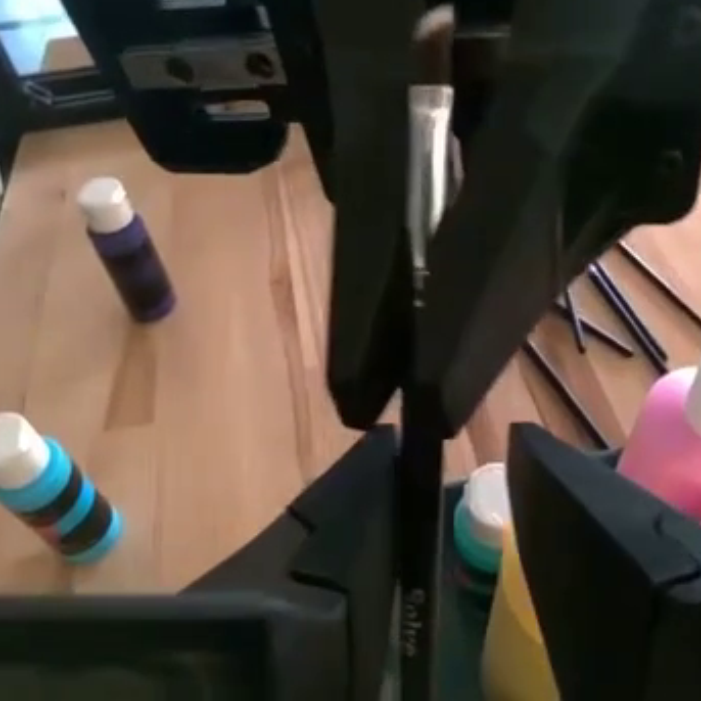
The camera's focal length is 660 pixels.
Tell me if the tool tip is pointed at the shaft at pixel (430,137) with no more than 0.025 metres of miss. True or false? Answer: false
Identify whether the purple bottle at pixel (133,254) is left or right of the gripper in the image. Reply in plain English. Answer: Easy: left.
Do you know how far the fingertips are from the thin paintbrush at pixel (419,558) (m)? Reply in plain English. Answer: It measures 0.023 metres.
how far do I still have to push forward to be even with the purple bottle at pixel (133,254)
[m] Reply in plain English. Answer: 0.306 metres in the pointing direction.
